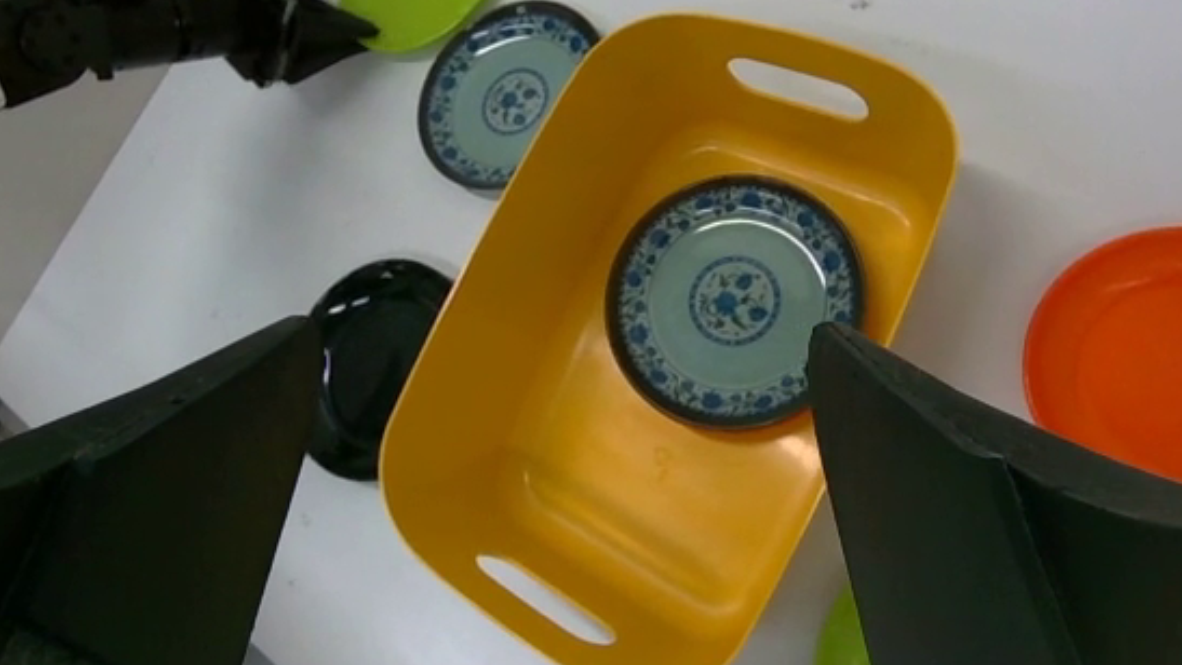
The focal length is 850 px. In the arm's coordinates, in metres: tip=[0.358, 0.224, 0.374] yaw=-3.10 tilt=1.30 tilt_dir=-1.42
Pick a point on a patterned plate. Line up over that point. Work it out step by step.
Patterned plate: pixel (727, 277)
Where the gripper would land: (835, 508)
Error right in the picture ~ -0.046 m
Error up in the picture ~ 0.130 m
Picture right, in the arm's axes = (cos(yaw), sin(yaw)) = (cos(-3.10), sin(-3.10)) = (-0.999, -0.042)
Picture up, in the arm's axes = (-sin(yaw), cos(yaw)) = (0.042, -0.999)
Move = error right * picture right + error up * picture up = -0.046 * (-0.999, -0.042) + 0.130 * (0.042, -0.999) = (0.051, -0.128) m
New position = tip + move = (0.358, 0.224) + (0.051, -0.128) = (0.409, 0.096) m
Distance to move = sqrt(0.051**2 + (-0.128)**2) = 0.138 m
Lined up already (within 0.02 m)? 0.138 >= 0.02, so no
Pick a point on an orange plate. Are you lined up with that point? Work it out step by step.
Orange plate: pixel (1148, 333)
Where the gripper would land: (835, 508)
Error right in the picture ~ 0.161 m
Error up in the picture ~ 0.076 m
Picture right, in the arm's axes = (cos(yaw), sin(yaw)) = (cos(-3.10), sin(-3.10)) = (-0.999, -0.042)
Picture up, in the arm's axes = (-sin(yaw), cos(yaw)) = (0.042, -0.999)
Move = error right * picture right + error up * picture up = 0.161 * (-0.999, -0.042) + 0.076 * (0.042, -0.999) = (-0.158, -0.083) m
New position = tip + move = (0.358, 0.224) + (-0.158, -0.083) = (0.200, 0.141) m
Distance to move = sqrt((-0.158)**2 + (-0.083)**2) = 0.178 m
Lined up (within 0.02 m)? 0.178 >= 0.02, so no
